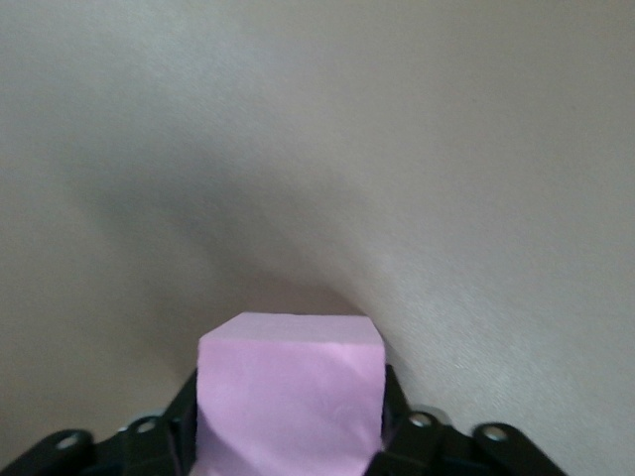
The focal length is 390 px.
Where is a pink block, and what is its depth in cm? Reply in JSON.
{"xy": [292, 384], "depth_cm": 12.2}
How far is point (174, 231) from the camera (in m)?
0.186
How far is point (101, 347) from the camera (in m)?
0.186
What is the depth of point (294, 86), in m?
0.187
